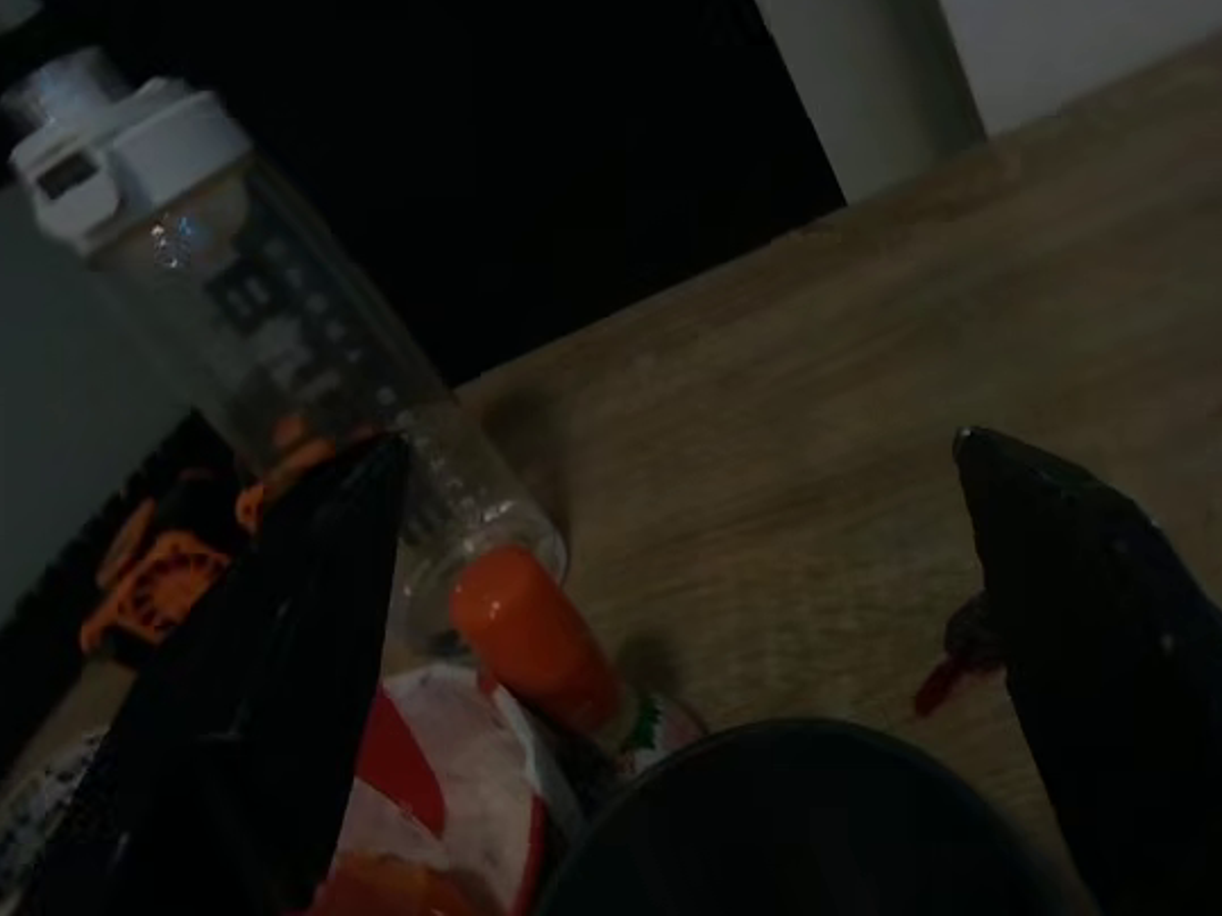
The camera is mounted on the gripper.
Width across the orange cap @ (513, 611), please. 1.1 inches
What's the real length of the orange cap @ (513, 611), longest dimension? 2.3 inches
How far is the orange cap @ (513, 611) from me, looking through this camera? 9.3 inches
